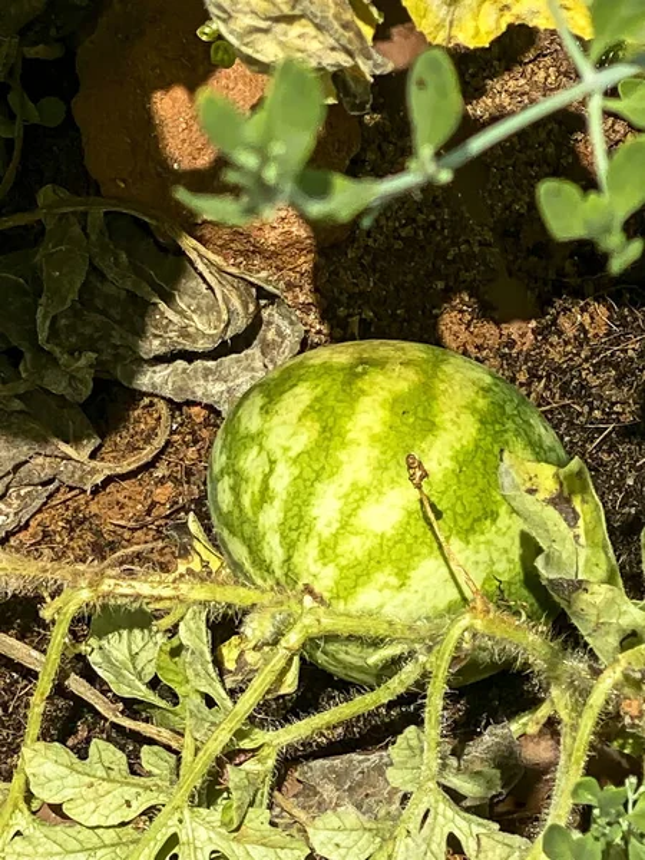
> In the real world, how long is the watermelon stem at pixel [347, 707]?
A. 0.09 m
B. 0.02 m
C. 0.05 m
A
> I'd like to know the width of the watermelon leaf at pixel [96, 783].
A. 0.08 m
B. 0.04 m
B
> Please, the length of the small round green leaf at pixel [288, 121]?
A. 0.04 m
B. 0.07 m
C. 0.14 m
A
